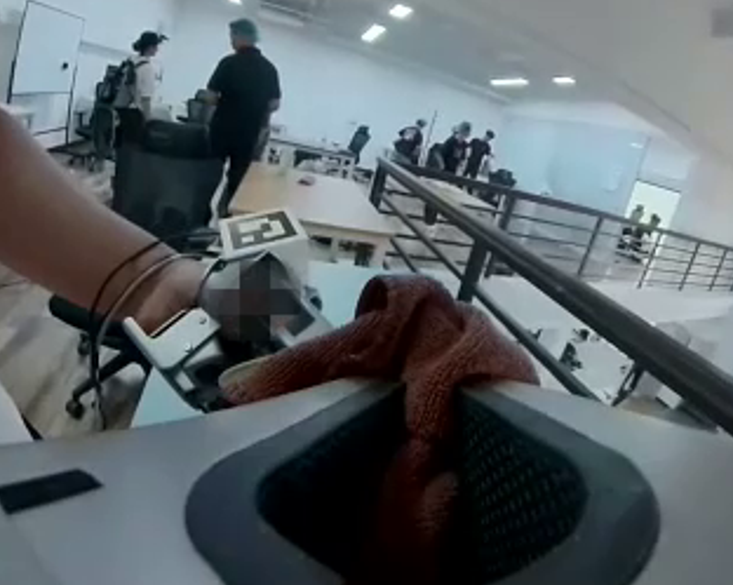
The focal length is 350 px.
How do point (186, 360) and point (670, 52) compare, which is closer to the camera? point (186, 360)
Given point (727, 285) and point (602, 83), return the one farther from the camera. point (727, 285)
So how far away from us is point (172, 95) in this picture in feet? 17.4 feet
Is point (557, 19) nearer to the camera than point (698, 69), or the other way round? point (557, 19)
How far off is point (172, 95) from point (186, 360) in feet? 22.7 feet
